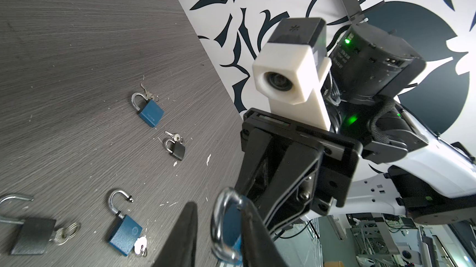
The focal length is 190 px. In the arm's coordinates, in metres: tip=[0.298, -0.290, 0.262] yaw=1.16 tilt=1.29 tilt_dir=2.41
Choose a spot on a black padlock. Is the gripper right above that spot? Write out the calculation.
Black padlock: at (38, 233)
Spot straight below the gripper: (59, 246)
Error right in the image ≈ -0.026 m
Error up in the image ≈ 0.009 m
Image right, in the arm's axes = (cos(yaw), sin(yaw)) = (cos(1.16), sin(1.16)) = (0.399, 0.917)
Image up, in the arm's axes = (-sin(yaw), cos(yaw)) = (-0.917, 0.399)
Move = error right × image right + error up × image up = -0.026 × (0.399, 0.917) + 0.009 × (-0.917, 0.399) = (-0.019, -0.020) m
Goal = tip + move = (0.298, -0.290) + (-0.019, -0.020) = (0.279, -0.310) m
Distance to move = √((-0.019)² + (-0.020)²) = 0.028 m
Lined up (within 0.02 m)? 0.028 ≥ 0.02, so no
